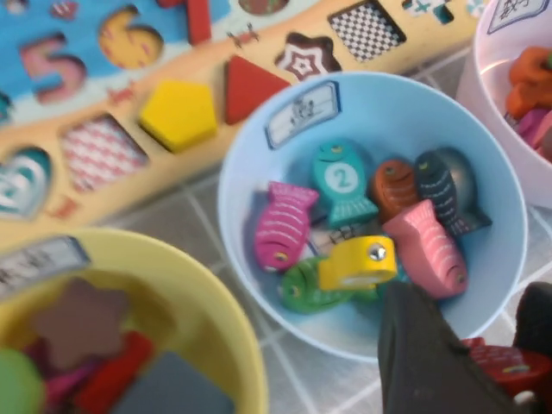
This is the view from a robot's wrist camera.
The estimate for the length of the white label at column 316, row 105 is 1.4 inches.
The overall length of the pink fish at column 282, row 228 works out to 1.6 inches.
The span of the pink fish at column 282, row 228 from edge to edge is 0.9 inches.
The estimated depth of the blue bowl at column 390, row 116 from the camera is 9.4 inches.
